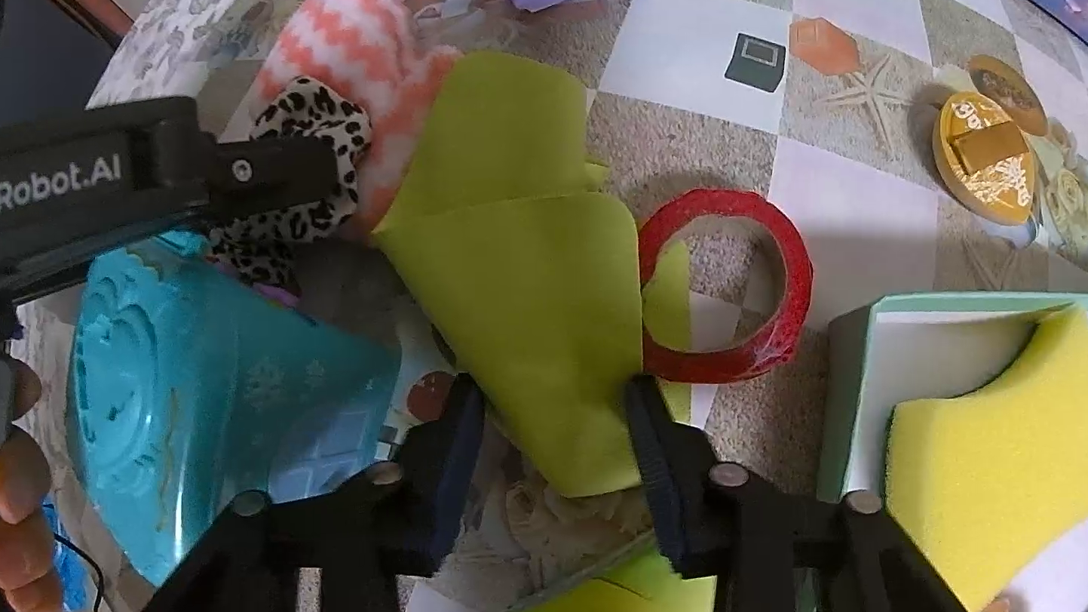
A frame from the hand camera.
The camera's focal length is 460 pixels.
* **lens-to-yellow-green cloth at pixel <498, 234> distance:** 109 millimetres
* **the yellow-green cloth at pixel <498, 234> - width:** 55 millimetres
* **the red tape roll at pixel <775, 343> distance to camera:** 109 millimetres
